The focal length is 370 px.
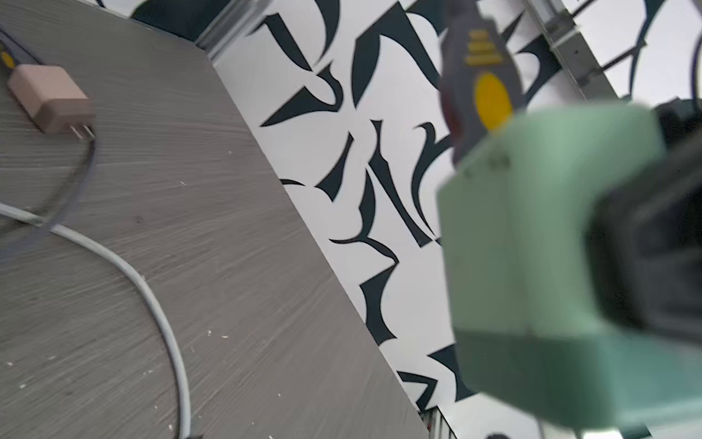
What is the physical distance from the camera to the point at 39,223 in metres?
0.259

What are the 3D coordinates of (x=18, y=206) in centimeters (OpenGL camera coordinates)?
(-23.2, 0.8, -25.4)

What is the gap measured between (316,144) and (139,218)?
0.378 meters

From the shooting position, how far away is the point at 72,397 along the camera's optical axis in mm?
221

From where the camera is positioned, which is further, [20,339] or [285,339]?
[285,339]

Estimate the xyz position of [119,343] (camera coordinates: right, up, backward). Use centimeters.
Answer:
(-17.1, -8.6, -26.4)

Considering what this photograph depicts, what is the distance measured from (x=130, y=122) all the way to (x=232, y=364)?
26.5 cm

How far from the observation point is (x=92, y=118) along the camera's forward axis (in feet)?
1.091

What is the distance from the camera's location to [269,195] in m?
0.584

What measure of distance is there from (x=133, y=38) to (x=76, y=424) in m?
0.446

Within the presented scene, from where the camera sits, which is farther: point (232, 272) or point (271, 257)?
point (271, 257)

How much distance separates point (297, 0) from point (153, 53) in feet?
0.854

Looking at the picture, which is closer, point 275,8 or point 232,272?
point 232,272

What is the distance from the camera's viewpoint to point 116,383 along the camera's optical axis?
0.811ft

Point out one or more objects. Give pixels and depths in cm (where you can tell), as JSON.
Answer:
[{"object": "pink charger cube", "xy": [51, 99], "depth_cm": 29.4}, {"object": "green charger cube", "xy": [541, 273]}]

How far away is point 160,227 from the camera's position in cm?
36.0

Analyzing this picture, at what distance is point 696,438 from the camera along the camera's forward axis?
59.5cm

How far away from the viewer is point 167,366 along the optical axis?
11.31 inches
